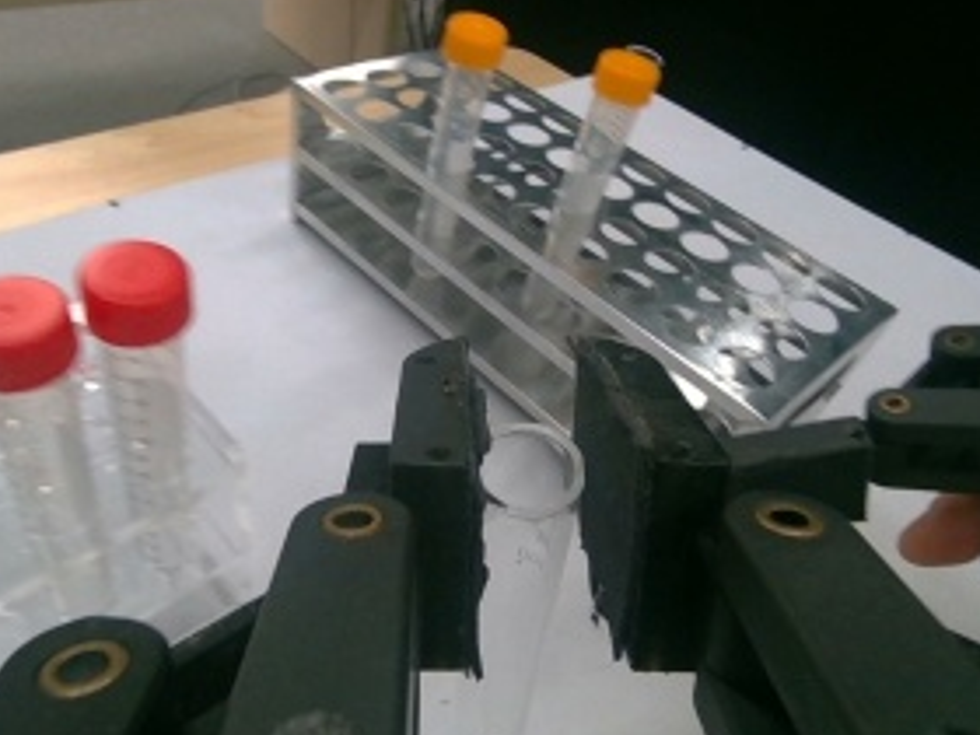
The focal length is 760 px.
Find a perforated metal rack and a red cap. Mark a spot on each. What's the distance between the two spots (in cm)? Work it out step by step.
Perforated metal rack: pixel (684, 281), depth ≈ 26.7 cm
Red cap: pixel (8, 327), depth ≈ 12.9 cm
Offset across the image ≈ 16.1 cm
Depth offset = 26.7 - 12.9 = 13.8 cm
Distance = sqrt(offset across the image^2 + depth offset^2) = sqrt(16.1^2 + 13.8^2) = 21.2 cm
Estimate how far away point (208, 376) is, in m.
0.30
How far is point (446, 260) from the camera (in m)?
0.31
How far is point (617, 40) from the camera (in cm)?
125.6
